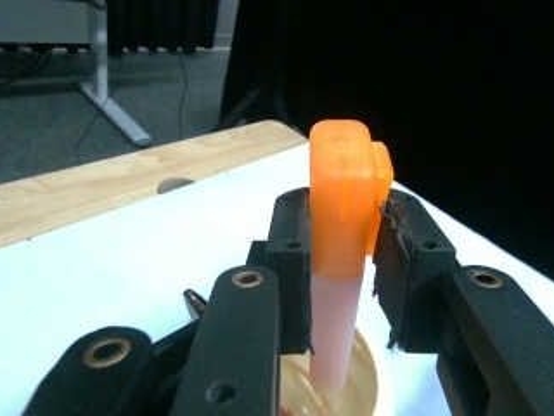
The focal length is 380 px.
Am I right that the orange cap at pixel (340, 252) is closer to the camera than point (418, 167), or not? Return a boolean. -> True
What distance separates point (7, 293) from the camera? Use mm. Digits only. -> 261
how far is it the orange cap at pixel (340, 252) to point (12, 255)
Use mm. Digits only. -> 278
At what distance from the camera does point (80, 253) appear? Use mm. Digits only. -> 300
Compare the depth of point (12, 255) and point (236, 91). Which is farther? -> point (236, 91)
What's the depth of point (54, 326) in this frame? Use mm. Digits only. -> 251
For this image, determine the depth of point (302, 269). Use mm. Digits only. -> 76
